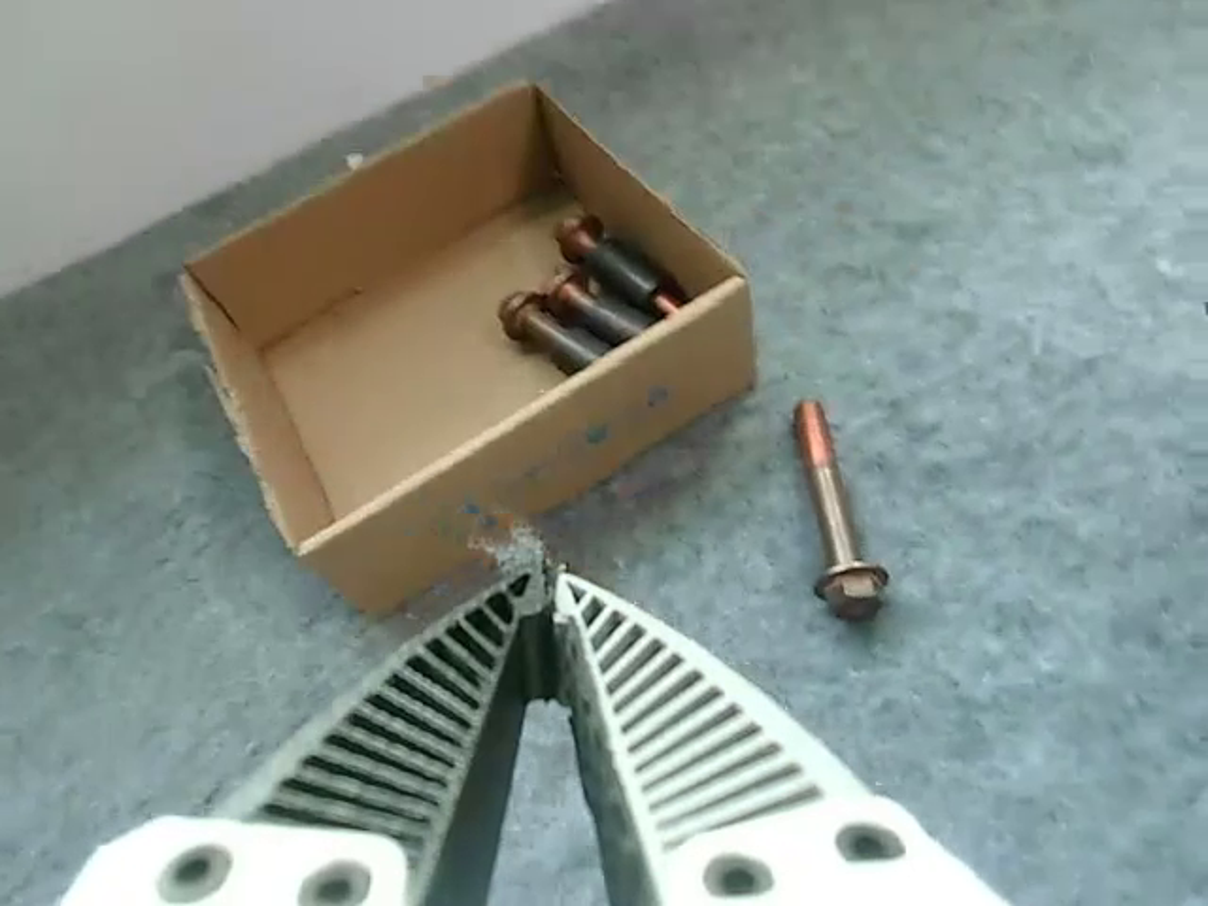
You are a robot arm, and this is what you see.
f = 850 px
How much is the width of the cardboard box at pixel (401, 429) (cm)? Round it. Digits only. 16
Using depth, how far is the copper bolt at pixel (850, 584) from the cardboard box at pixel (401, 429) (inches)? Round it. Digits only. 7
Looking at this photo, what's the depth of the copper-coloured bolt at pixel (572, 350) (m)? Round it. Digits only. 0.30
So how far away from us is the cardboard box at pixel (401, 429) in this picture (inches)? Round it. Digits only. 13
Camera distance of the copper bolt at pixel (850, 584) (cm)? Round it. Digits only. 23
